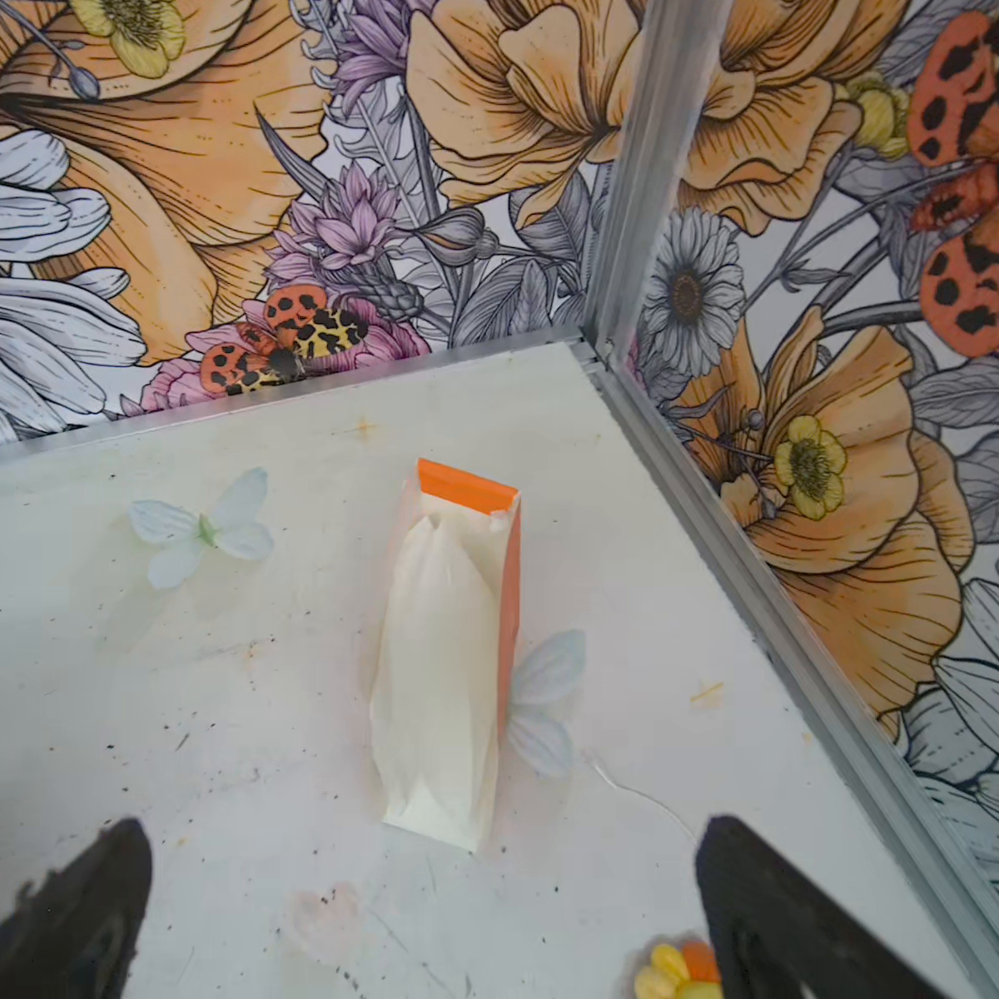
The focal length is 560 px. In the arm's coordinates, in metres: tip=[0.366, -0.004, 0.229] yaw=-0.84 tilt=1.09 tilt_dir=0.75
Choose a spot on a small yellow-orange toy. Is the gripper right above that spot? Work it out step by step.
Small yellow-orange toy: pixel (680, 967)
Spot straight below the gripper: (439, 923)
Error right in the picture ≈ 0.110 m
Error up in the picture ≈ -0.017 m
Picture right, in the arm's axes = (cos(yaw), sin(yaw)) = (cos(-0.84), sin(-0.84)) = (0.667, -0.745)
Picture up, in the arm's axes = (-sin(yaw), cos(yaw)) = (0.745, 0.667)
Move = error right · picture right + error up · picture up = 0.110 · (0.667, -0.745) + (-0.017) · (0.745, 0.667) = (0.061, -0.093) m
Goal = tip + move = (0.366, -0.004) + (0.061, -0.093) = (0.427, -0.097) m
Distance to move = √(0.061² + (-0.093)²) = 0.111 m
Lined up (within 0.02 m)? 0.111 ≥ 0.02, so no
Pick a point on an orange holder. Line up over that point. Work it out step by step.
Orange holder: pixel (447, 676)
Spot straight below the gripper: (439, 923)
Error right in the picture ≈ 0.007 m
Error up in the picture ≈ 0.081 m
Picture right, in the arm's axes = (cos(yaw), sin(yaw)) = (cos(-0.84), sin(-0.84)) = (0.667, -0.745)
Picture up, in the arm's axes = (-sin(yaw), cos(yaw)) = (0.745, 0.667)
Move = error right · picture right + error up · picture up = 0.007 · (0.667, -0.745) + 0.081 · (0.745, 0.667) = (0.065, 0.049) m
Goal = tip + move = (0.366, -0.004) + (0.065, 0.049) = (0.431, 0.045) m
Distance to move = √(0.065² + 0.049²) = 0.081 m
Lined up already (within 0.02 m)? 0.081 ≥ 0.02, so no
